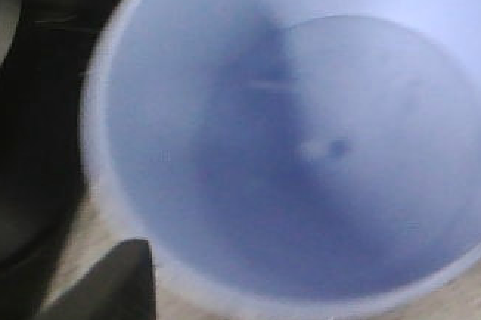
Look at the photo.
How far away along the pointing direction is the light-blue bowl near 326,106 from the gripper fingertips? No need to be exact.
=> 7in
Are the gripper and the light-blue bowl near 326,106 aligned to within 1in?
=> No
